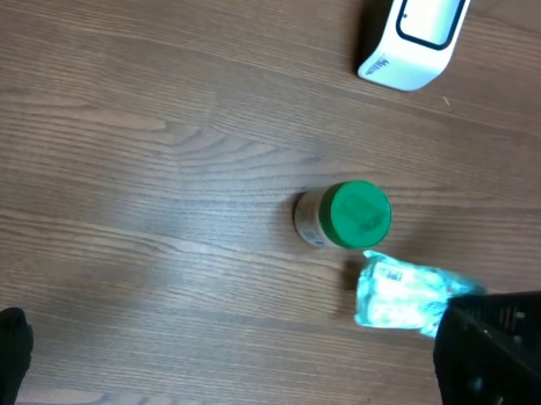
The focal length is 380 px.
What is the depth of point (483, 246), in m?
0.483
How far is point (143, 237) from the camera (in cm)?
39.4
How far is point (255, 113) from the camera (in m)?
0.435
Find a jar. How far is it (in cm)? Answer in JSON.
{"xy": [344, 211], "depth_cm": 35.2}
